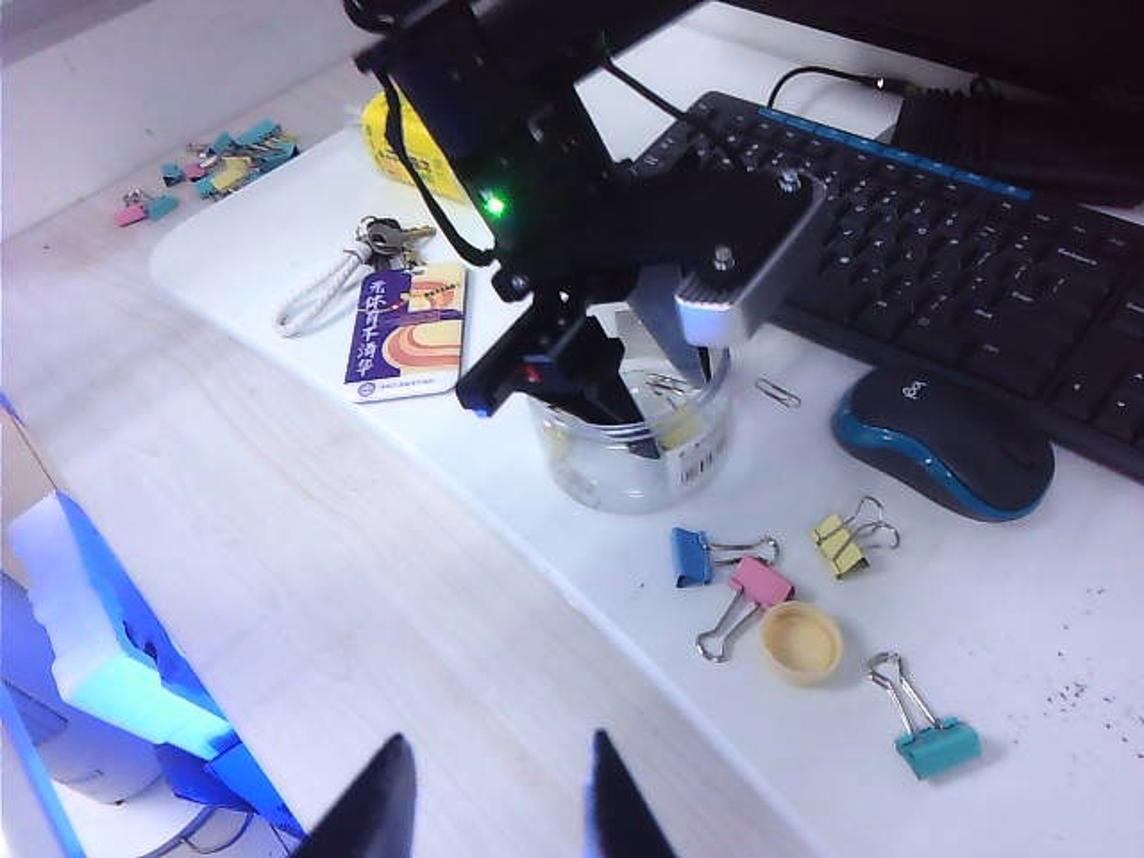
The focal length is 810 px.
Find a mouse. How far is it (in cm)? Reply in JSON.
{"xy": [958, 445], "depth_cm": 36.0}
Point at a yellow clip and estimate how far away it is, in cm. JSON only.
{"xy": [835, 535], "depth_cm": 36.5}
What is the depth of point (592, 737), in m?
0.390
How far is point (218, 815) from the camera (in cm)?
113.4
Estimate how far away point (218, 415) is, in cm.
56.4
